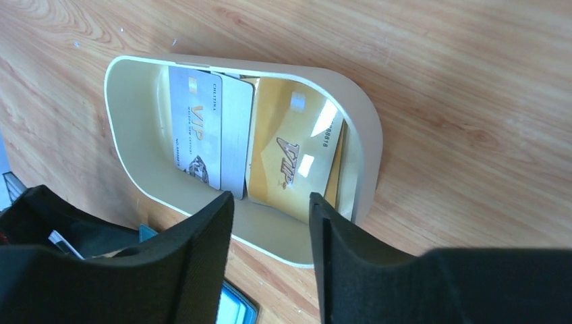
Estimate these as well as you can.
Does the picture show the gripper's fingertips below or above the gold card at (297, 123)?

below

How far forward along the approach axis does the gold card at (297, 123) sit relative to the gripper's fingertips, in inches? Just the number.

1.7

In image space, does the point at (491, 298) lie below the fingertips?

yes

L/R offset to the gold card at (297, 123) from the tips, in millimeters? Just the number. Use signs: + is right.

14

